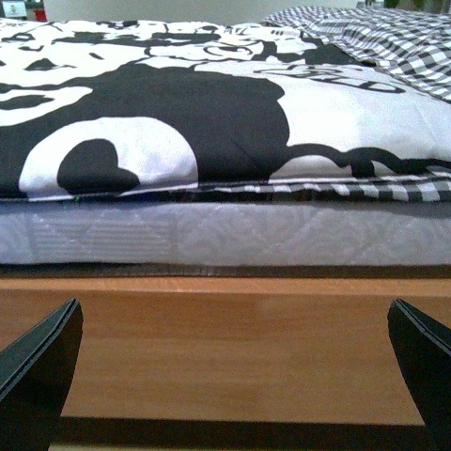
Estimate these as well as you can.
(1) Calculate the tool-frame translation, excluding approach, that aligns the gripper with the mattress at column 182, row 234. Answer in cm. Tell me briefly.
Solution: It's 2 centimeters left and 6 centimeters down.
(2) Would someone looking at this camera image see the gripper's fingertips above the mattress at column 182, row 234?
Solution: No.
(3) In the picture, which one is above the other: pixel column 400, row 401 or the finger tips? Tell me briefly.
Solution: The finger tips appear above pixel column 400, row 401 in the picture.
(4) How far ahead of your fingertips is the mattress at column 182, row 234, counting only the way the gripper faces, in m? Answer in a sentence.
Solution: Counting only the direction the gripper points, the mattress at column 182, row 234 is ahead of the jaw tips by 0.14 meters.
